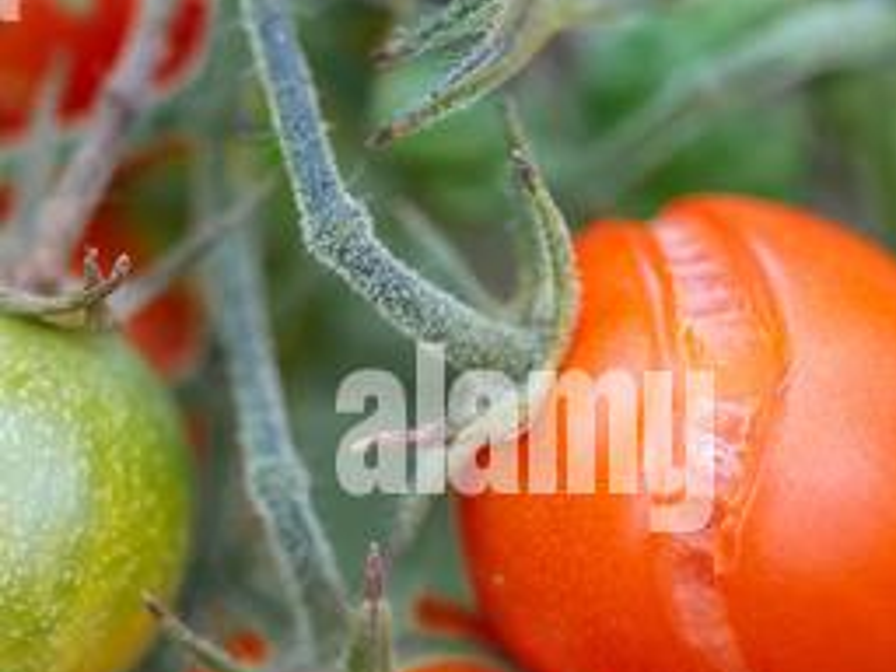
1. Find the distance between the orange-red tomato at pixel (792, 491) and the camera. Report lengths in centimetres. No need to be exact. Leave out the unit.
26
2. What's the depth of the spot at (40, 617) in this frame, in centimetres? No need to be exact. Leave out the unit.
25
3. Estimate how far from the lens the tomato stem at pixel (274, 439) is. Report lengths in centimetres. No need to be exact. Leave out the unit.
26
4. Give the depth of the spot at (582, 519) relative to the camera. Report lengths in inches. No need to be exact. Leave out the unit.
10
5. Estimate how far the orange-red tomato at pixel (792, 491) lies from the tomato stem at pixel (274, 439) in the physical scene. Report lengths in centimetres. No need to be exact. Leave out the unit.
3
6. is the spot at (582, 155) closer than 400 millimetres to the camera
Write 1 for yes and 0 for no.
1
